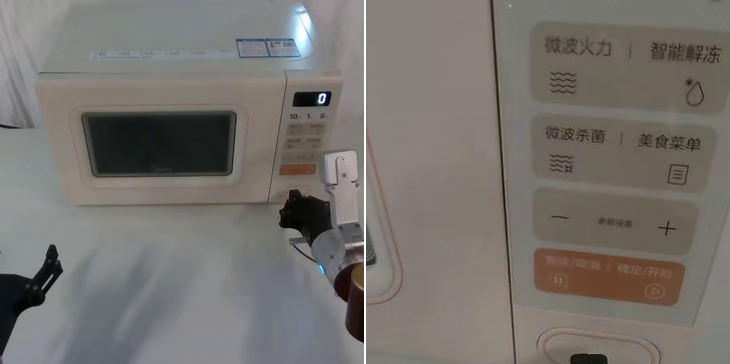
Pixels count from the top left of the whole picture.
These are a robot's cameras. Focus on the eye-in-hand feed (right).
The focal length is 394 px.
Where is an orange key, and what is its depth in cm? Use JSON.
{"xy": [608, 276], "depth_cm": 15.8}
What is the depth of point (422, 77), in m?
0.124
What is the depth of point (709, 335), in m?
0.250
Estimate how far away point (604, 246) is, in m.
0.150
